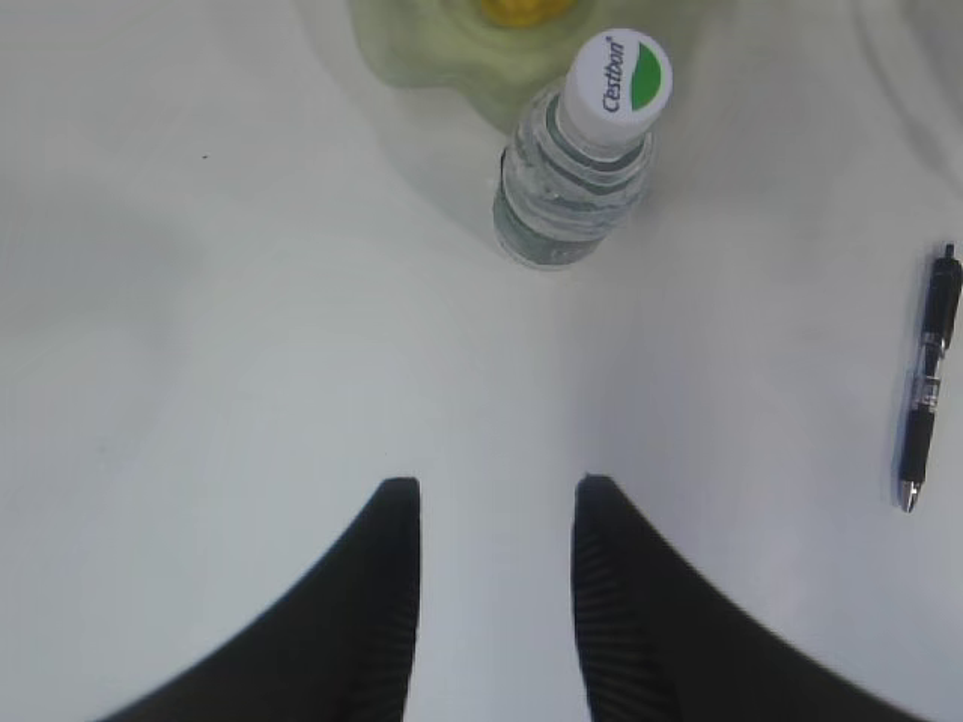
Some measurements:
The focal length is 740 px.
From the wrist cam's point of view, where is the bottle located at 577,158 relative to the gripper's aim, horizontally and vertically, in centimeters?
Right by 3.0 cm and up by 4.1 cm
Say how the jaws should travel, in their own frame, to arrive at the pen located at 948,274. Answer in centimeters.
Right by 24.8 cm, down by 3.8 cm and forward by 29.2 cm
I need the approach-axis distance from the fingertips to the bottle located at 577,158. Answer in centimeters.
~16.8 cm
